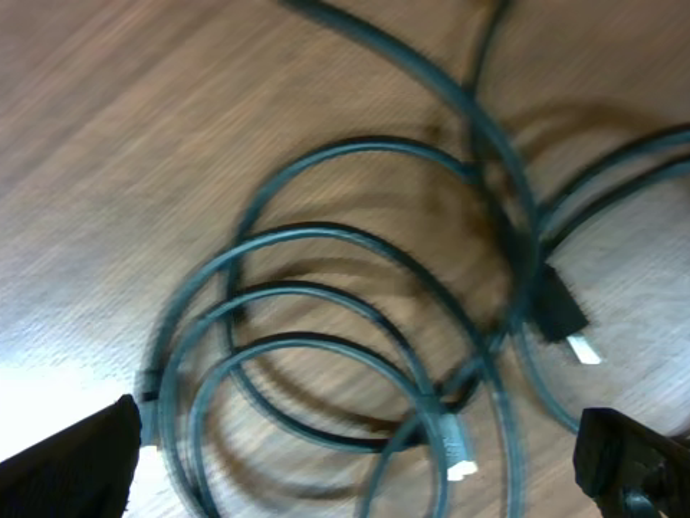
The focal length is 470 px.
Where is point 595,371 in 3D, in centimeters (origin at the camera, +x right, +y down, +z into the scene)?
(10.4, 4.7, 18.7)

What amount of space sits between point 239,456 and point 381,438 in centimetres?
6.0

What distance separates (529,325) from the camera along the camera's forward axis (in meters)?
0.183

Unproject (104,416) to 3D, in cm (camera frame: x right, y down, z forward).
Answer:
(-4.3, 2.8, 8.5)

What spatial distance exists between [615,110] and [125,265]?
0.204m

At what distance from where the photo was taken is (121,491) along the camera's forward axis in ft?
0.294

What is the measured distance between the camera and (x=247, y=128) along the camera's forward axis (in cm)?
18.3

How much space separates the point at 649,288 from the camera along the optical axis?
0.183 metres

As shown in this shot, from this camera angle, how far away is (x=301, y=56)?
0.590ft

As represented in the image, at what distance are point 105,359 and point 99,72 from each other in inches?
4.49

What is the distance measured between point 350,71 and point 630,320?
15.1 centimetres

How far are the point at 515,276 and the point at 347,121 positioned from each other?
0.294 ft

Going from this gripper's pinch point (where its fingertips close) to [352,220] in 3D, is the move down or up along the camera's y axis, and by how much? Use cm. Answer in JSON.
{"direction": "up", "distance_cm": 5.0}

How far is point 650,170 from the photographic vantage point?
0.177 metres

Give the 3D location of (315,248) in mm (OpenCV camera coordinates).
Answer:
(-12, -4, 187)

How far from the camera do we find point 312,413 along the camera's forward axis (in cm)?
19.4

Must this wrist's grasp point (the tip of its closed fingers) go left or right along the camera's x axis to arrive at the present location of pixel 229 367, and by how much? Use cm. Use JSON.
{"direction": "left", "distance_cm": 4.8}

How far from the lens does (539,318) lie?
153 millimetres

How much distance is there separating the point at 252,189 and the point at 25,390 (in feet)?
0.417

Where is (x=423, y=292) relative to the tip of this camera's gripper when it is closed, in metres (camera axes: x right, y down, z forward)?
(0.028, -0.021, 0.093)

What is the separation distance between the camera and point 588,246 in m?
0.183

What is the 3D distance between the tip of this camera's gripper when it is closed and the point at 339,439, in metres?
0.102
